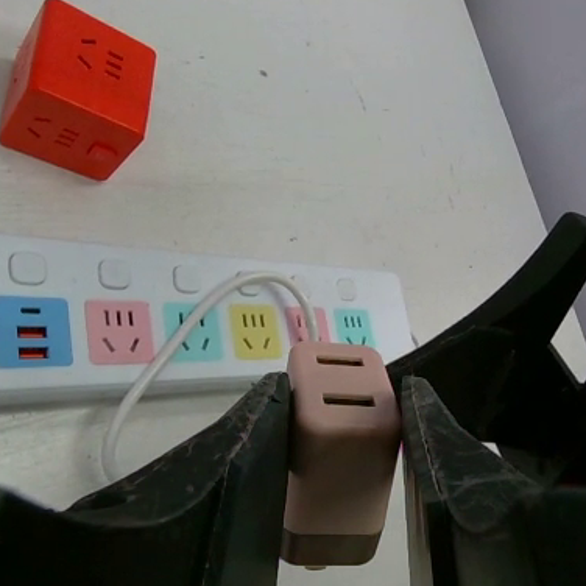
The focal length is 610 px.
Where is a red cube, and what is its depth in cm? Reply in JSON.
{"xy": [75, 112], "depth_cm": 30.4}
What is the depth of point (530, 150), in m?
0.81
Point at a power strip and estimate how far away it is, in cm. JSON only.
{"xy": [33, 320], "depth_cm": 28.6}
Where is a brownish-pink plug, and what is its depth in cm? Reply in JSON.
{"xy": [345, 424], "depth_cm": 12.0}
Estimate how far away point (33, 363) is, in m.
0.28
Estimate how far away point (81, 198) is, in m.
0.35
